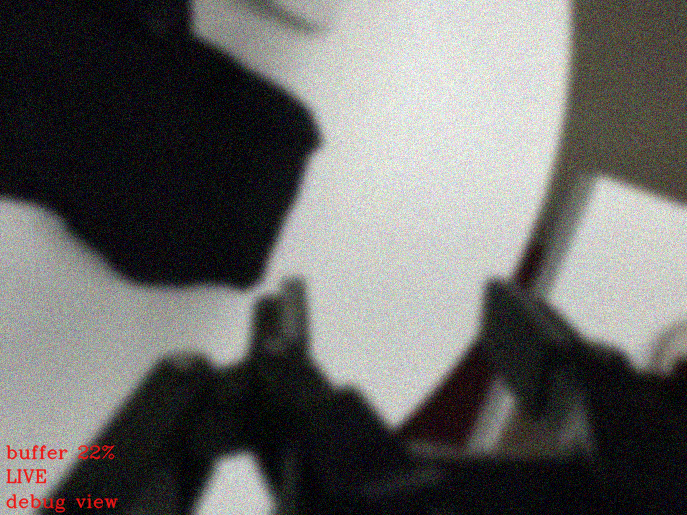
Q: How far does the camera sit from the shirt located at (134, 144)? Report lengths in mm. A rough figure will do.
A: Around 462 millimetres.
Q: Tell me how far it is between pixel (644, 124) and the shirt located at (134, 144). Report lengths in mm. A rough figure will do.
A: Around 1708 millimetres.
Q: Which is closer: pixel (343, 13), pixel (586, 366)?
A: Pixel (586, 366).
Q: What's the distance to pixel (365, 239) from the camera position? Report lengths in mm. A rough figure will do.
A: Around 593 millimetres.
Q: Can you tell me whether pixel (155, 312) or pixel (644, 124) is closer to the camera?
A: Pixel (155, 312).
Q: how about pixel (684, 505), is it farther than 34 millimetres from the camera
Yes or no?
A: Yes.
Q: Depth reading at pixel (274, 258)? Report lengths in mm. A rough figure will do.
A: Around 561 millimetres.
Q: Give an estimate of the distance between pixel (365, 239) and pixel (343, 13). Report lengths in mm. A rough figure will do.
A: Around 212 millimetres.
